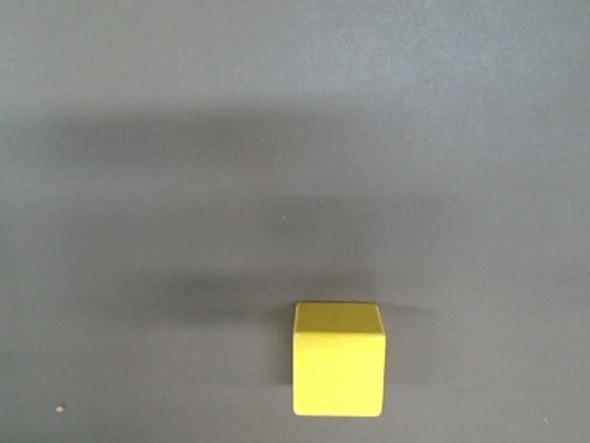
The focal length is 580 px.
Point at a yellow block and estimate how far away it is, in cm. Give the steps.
Pixel: (339, 345)
Endpoints: (339, 304), (339, 415)
Span in the image = 415 - 304 = 111 px
Physical span ≈ 6.4 cm
Distance from the camera = focal length * physical span / span in the image = 580 * 6.4 / 111 = 33.4 cm
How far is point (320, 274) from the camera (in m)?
0.35
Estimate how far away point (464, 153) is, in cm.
32.6
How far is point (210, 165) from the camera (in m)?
0.33
